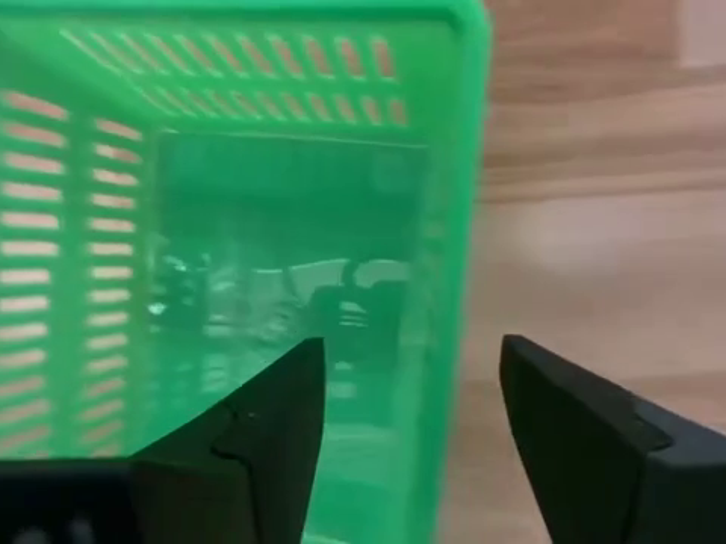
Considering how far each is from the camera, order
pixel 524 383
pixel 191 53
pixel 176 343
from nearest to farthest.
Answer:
pixel 524 383 < pixel 191 53 < pixel 176 343

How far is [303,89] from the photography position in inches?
4.76

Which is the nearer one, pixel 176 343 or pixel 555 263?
pixel 555 263

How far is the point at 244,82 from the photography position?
12.2cm

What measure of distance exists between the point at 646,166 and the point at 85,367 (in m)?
0.167

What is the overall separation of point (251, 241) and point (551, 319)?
0.092m

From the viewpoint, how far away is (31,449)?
0.418ft

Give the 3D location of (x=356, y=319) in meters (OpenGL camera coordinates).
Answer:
(-0.002, -0.014, -0.147)

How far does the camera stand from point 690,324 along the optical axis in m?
0.129

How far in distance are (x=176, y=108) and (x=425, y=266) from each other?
0.087m

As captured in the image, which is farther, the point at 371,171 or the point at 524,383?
the point at 371,171

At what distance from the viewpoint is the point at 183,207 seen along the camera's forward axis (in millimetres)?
155

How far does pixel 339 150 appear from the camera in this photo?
0.476 ft

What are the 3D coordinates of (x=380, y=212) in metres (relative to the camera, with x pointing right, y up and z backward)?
(0.005, 0.018, -0.143)

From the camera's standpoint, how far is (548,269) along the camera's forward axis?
13.5 cm

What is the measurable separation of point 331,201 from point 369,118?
27mm

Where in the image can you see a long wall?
(451, 302)

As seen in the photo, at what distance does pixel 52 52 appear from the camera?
119mm
